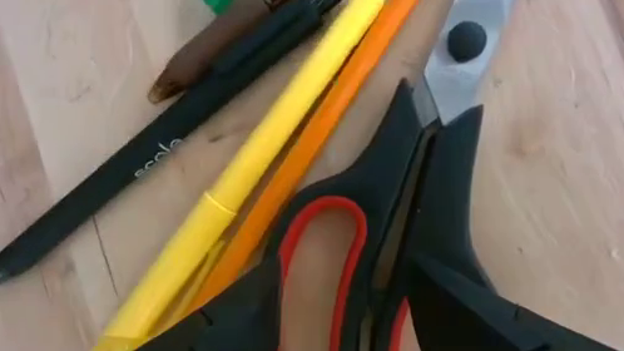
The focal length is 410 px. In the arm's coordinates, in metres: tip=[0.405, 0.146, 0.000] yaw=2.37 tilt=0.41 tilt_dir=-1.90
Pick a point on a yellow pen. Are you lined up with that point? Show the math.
Yellow pen: at (130, 329)
Going straight down, the gripper lands at: (355, 280)
Gap right in the picture: about -0.066 m
Gap up in the picture: about -0.017 m
Picture right, in the arm's axes = (cos(yaw), sin(yaw)) = (cos(2.37), sin(2.37)) = (-0.717, 0.697)
Picture up, in the arm's axes = (-sin(yaw), cos(yaw)) = (-0.697, -0.717)
Move = gap right * picture right + gap up * picture up = -0.066 * (-0.717, 0.697) + (-0.017) * (-0.697, -0.717) = (0.059, -0.034) m
Target = tip + move = (0.405, 0.146) + (0.059, -0.034) = (0.464, 0.112) m
Length of the move = sqrt(0.059^2 + (-0.034)^2) = 0.068 m
Lined up (within 0.02 m)? 0.068 >= 0.02, so no
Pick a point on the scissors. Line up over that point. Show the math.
Scissors: at (434, 112)
Going straight down, the gripper lands at: (355, 280)
Gap right in the picture: about 0.020 m
Gap up in the picture: about 0.045 m
Picture right, in the arm's axes = (cos(yaw), sin(yaw)) = (cos(2.37), sin(2.37)) = (-0.717, 0.697)
Picture up, in the arm's axes = (-sin(yaw), cos(yaw)) = (-0.697, -0.717)
Move = gap right * picture right + gap up * picture up = 0.020 * (-0.717, 0.697) + 0.045 * (-0.697, -0.717) = (-0.046, -0.018) m
Target = tip + move = (0.405, 0.146) + (-0.046, -0.018) = (0.359, 0.128) m
Length of the move = sqrt((-0.046)^2 + (-0.018)^2) = 0.049 m
Lined up already (within 0.02 m)? 0.049 >= 0.02, so no
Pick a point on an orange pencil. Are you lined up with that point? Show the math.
Orange pencil: at (227, 268)
Going straight down, the gripper lands at: (355, 280)
Gap right in the picture: about -0.038 m
Gap up in the picture: about 0.001 m
Picture right, in the arm's axes = (cos(yaw), sin(yaw)) = (cos(2.37), sin(2.37)) = (-0.717, 0.697)
Picture up, in the arm's axes = (-sin(yaw), cos(yaw)) = (-0.697, -0.717)
Move = gap right * picture right + gap up * picture up = -0.038 * (-0.717, 0.697) + 0.001 * (-0.697, -0.717) = (0.027, -0.027) m
Target = tip + move = (0.405, 0.146) + (0.027, -0.027) = (0.432, 0.119) m
Length of the move = sqrt(0.027^2 + (-0.027)^2) = 0.038 m
Lined up (within 0.02 m)? 0.038 >= 0.02, so no
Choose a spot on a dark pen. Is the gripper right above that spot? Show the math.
Dark pen: at (291, 24)
Going straight down, the gripper lands at: (355, 280)
Gap right in the picture: about -0.017 m
Gap up in the picture: about 0.070 m
Picture right, in the arm's axes = (cos(yaw), sin(yaw)) = (cos(2.37), sin(2.37)) = (-0.717, 0.697)
Picture up, in the arm's axes = (-sin(yaw), cos(yaw)) = (-0.697, -0.717)
Move = gap right * picture right + gap up * picture up = -0.017 * (-0.717, 0.697) + 0.070 * (-0.697, -0.717) = (-0.037, -0.062) m
Target = tip + move = (0.405, 0.146) + (-0.037, -0.062) = (0.368, 0.084) m
Length of the move = sqrt((-0.037)^2 + (-0.062)^2) = 0.072 m
Lined up (within 0.02 m)? 0.072 >= 0.02, so no
